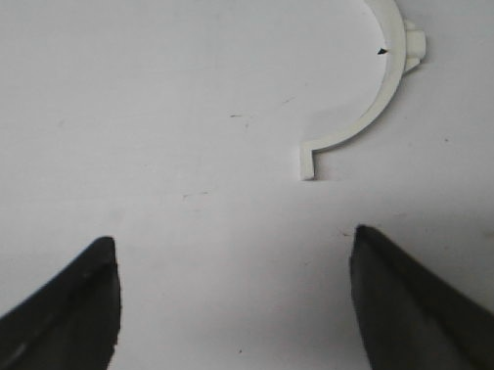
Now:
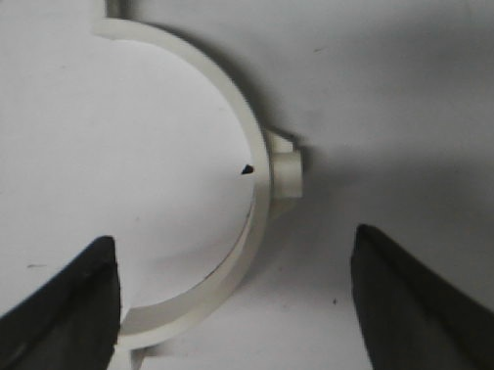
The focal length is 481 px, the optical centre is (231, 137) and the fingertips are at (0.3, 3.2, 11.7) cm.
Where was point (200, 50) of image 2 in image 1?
out of view
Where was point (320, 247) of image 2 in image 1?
[434, 101]
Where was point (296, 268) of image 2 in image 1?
[417, 117]
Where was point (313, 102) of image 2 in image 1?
[427, 8]
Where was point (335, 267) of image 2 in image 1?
[445, 115]
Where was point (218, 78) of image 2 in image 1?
out of view
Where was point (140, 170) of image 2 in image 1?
[309, 53]
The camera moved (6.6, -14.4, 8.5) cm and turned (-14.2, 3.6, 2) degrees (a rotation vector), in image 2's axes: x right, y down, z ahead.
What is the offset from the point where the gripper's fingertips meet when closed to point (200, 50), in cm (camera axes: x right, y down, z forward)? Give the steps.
Match in image 1: out of view, so can't triangulate
Depth by eye ≈ 17.8 cm
Right of the camera = (x - centre x) * depth / focal length = (200 - 231) * 17.8 / 481 = -1.1 cm
Down from the camera = (y - centre y) * depth / focal length = (50 - 137) * 17.8 / 481 = -3.2 cm
From the fingertips = (right, down, depth) - fingertips = (-1.1, -3.2, 17.8) - (0.3, 3.2, 11.7) = (-1.4, -6.4, 6.1) cm
If I closed now, would that point be between the fingertips? no
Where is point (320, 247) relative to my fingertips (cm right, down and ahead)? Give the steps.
Match in image 1: (434, 101)
Lens distortion: small
Without the rotation = (434, 101) rotated by (14.2, -3.6, -2) degrees = (405, -28)
Parallax in y = -28 - 247 = -275 px
Pixels from centre = -28 - 137 = -165 px
Depth = (focal length * move down - pixels from centre * move ahead) / parallax = (481 * (-14.4) - (-165) * 8.5) / (-275) = (-6926.4 - (-1402.5)) / (-275) = -5523.9 / (-275) = 20.1 cm
Right of the camera = (x - centre x) * depth / focal length = (320 - 231) * 20.1 / 481 = 3.7 cm
Down from the camera = (y - centre y) * depth / focal length = (247 - 137) * 20.1 / 481 = 4.6 cm
From the fingertips = (right, down, depth) - fingertips = (3.7, 4.6, 20.1) - (0.3, 3.2, 11.7) = (3.4, 1.4, 8.4) cm
If I closed now, would that point be between the fingertips? no
